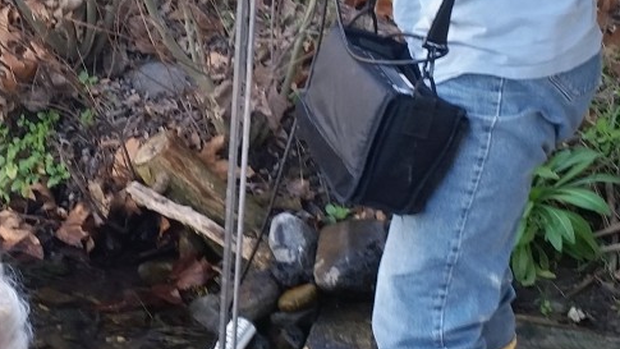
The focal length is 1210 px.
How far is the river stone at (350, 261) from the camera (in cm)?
432.4
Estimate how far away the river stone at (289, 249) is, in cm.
446.5
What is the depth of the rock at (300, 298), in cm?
436.3
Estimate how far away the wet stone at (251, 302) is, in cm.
439.1
